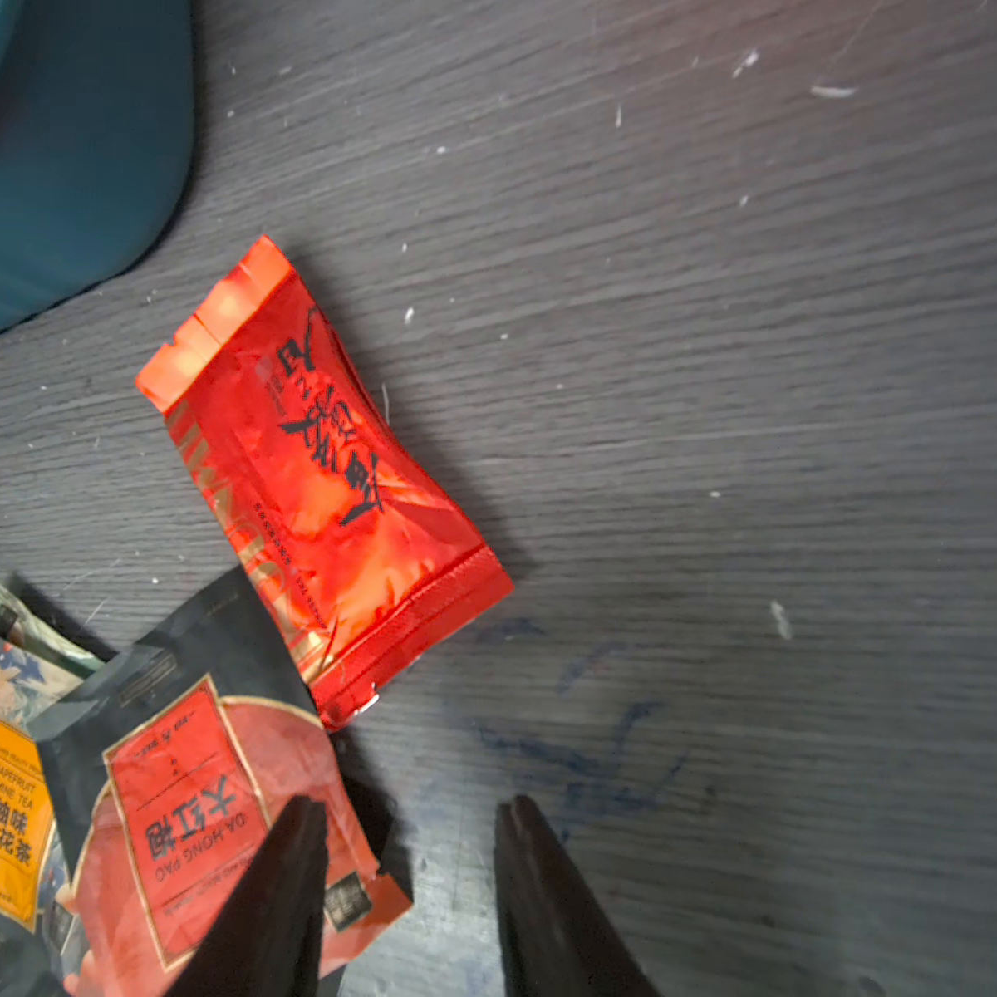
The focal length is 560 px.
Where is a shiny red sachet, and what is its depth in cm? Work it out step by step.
Location: (323, 483)
Endpoints: (188, 322), (420, 654)
Size in pixels = √((420 − 188)² + (654 − 322)²) = 405 px
Real size ≈ 9.8 cm
Depth = focal length × real size ÷ size in pixels = 560 × 9.8 ÷ 405 = 13.6 cm
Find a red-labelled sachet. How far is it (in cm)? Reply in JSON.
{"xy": [185, 793], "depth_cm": 13.1}
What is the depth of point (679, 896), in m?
0.103
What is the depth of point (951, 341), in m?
0.097
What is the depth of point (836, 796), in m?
0.096
